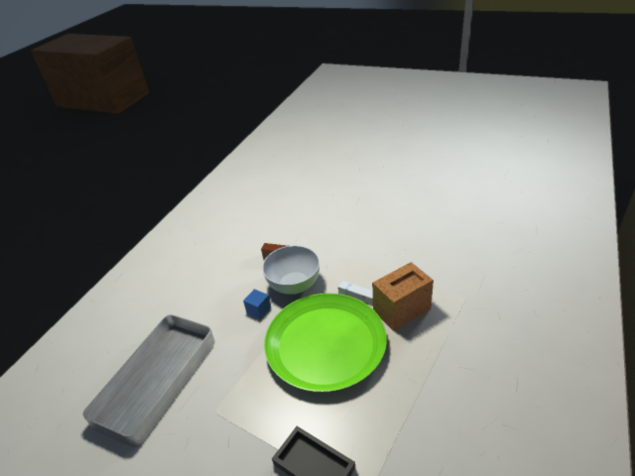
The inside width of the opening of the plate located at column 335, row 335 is 16 cm.
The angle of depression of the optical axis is 39 degrees.
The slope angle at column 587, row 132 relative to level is 0 degrees.
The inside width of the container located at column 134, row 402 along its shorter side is 8 cm.
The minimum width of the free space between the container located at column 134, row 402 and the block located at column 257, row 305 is 6 cm.
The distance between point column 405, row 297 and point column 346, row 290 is 11 cm.
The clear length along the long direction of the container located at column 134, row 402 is 17 cm.
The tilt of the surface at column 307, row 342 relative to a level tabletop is 0 degrees.
